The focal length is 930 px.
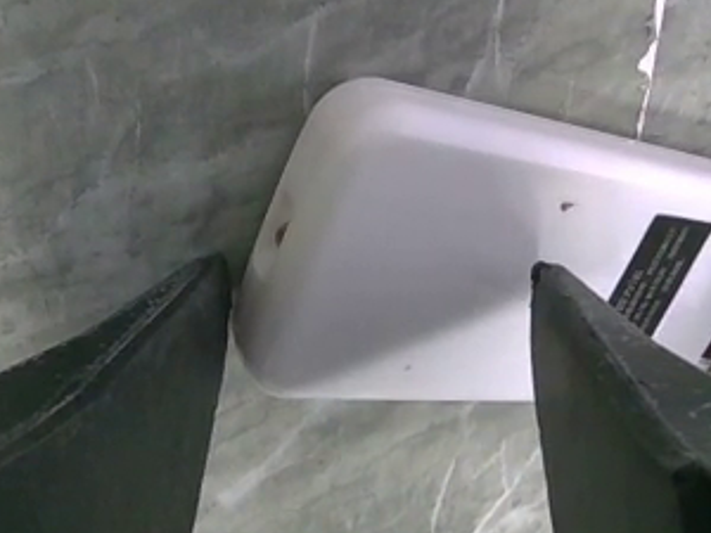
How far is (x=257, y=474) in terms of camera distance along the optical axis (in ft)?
0.613

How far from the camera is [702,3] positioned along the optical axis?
16.3cm

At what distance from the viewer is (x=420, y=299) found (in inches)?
5.93

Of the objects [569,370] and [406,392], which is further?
[406,392]

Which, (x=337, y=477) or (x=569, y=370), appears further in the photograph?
(x=337, y=477)

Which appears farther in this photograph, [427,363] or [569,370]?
[427,363]

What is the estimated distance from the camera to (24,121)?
0.127 m

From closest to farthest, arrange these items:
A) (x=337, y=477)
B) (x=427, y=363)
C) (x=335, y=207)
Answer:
1. (x=335, y=207)
2. (x=427, y=363)
3. (x=337, y=477)

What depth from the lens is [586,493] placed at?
0.105 metres

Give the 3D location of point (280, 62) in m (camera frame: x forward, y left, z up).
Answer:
(0.137, 0.011, 0.030)

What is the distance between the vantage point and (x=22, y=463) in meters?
0.076

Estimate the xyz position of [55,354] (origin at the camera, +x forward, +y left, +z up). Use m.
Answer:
(0.105, 0.033, -0.009)

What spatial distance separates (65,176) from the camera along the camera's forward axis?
13.4 cm

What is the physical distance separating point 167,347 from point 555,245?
70 millimetres

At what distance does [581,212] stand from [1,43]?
9.2 centimetres

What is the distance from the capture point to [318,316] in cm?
14.5

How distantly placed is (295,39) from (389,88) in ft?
0.052

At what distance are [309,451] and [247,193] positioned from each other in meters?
0.063

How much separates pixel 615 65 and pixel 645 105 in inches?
0.52

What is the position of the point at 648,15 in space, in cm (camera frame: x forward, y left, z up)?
(16.0, -5.2, 4.5)

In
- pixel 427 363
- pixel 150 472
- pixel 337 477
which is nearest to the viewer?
pixel 150 472

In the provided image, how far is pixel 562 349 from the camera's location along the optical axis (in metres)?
0.118
